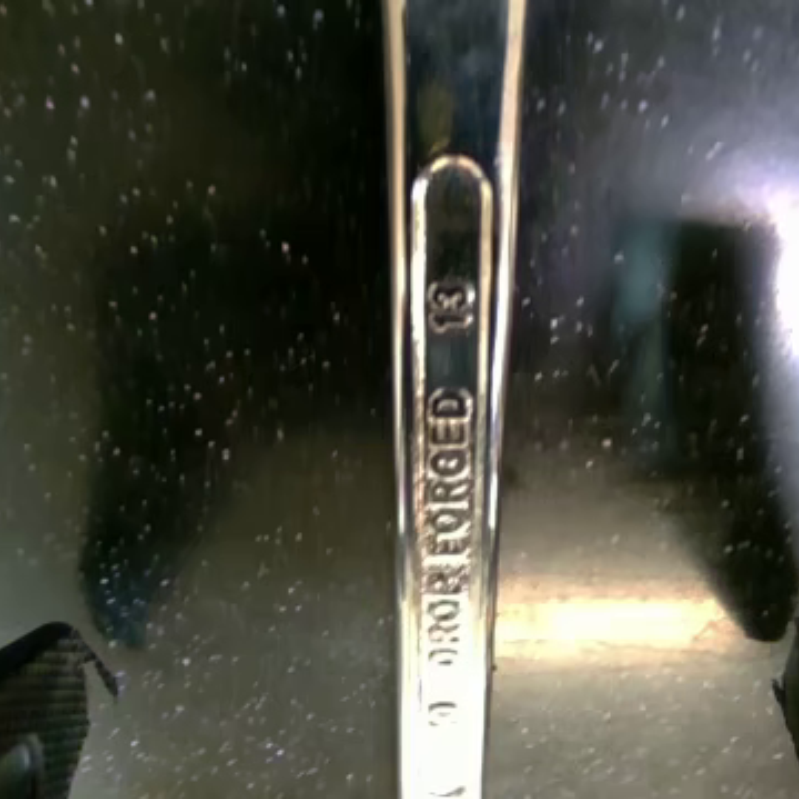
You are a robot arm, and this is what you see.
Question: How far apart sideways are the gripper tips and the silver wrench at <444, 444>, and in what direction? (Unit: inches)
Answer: 0.1 in right.

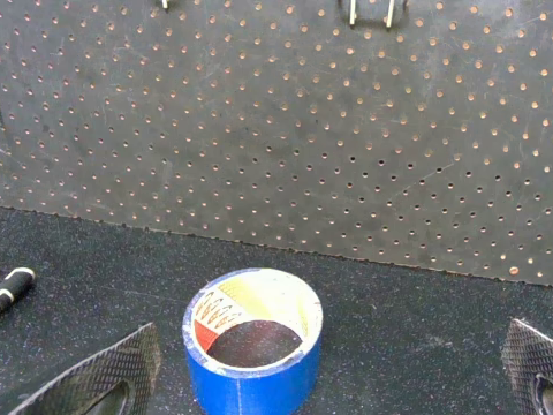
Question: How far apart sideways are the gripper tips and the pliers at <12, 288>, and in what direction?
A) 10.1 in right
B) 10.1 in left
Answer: B)

